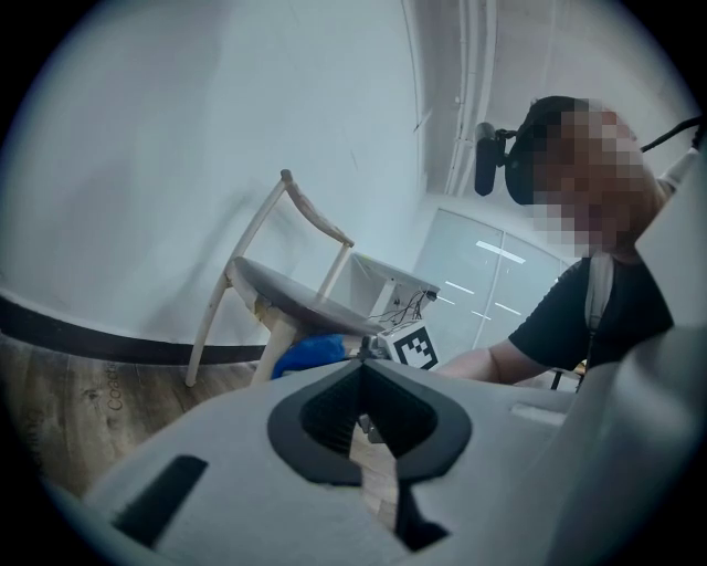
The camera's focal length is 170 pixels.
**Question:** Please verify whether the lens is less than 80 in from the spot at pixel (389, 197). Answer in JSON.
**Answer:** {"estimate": true}

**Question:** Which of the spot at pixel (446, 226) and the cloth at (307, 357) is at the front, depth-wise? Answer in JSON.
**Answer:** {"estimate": "cloth at (307, 357)"}

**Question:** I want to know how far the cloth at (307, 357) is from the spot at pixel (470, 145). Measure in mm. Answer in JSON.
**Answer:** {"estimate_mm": 2598}

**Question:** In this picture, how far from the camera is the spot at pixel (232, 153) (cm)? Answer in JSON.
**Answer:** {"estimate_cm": 31.3}

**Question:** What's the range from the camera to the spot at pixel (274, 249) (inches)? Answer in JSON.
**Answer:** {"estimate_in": 22.8}

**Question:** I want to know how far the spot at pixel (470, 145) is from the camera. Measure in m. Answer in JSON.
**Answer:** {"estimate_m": 1.449}

